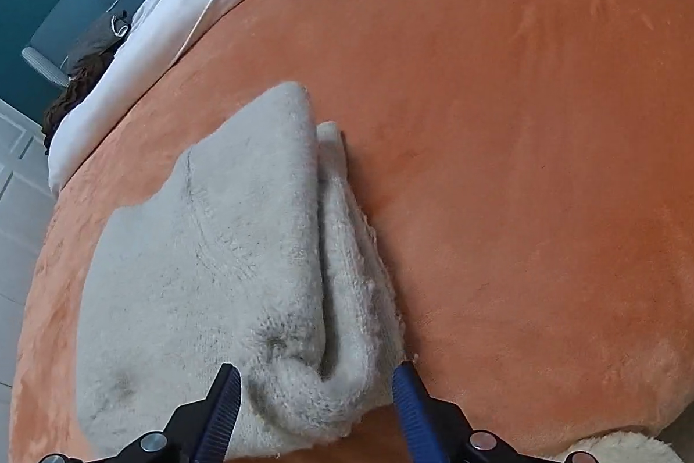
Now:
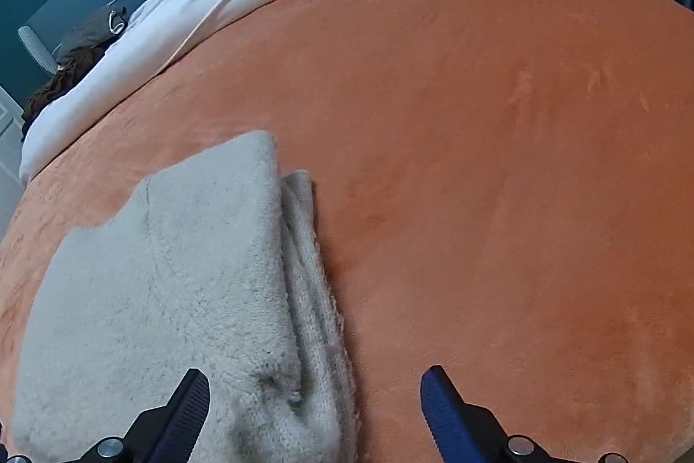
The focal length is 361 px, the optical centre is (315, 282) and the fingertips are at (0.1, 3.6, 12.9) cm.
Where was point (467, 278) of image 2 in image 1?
[499, 198]
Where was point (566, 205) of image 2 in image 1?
[584, 121]
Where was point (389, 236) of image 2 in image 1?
[419, 169]
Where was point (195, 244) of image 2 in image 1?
[237, 204]
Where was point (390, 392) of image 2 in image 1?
[440, 314]
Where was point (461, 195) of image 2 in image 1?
[484, 124]
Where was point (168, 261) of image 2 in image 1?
[213, 226]
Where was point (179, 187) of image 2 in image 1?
[216, 152]
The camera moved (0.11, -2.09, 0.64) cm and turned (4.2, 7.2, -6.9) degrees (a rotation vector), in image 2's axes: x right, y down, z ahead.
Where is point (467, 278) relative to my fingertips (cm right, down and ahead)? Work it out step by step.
Match in image 1: (499, 198)
Lens distortion: too large to triangulate
Depth by eye ≈ 18.7 cm
Right of the camera ≈ 8.4 cm
Down from the camera ≈ -0.2 cm
From the fingertips = (right, down, depth) - fingertips = (8.4, -0.2, 18.7) - (0.1, 3.6, 12.9) = (8.3, -3.8, 5.8) cm
Between the fingers? no
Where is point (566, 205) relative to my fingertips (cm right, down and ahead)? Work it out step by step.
Match in image 1: (584, 121)
Lens distortion: too large to triangulate
Depth by eye ≈ 18.1 cm
Right of the camera ≈ 15.6 cm
Down from the camera ≈ -4.8 cm
From the fingertips = (right, down, depth) - fingertips = (15.6, -4.8, 18.1) - (0.1, 3.6, 12.9) = (15.5, -8.4, 5.2) cm
Between the fingers? no
